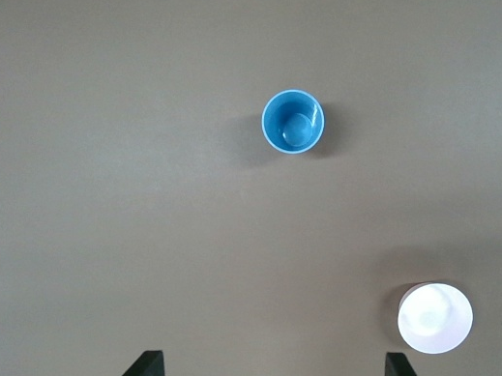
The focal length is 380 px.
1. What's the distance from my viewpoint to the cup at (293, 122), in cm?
About 59.1 centimetres
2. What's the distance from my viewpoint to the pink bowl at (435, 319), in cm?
About 63.1 centimetres
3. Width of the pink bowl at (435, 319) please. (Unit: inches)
About 5.0 inches
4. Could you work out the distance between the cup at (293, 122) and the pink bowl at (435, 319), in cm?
About 40.2 centimetres
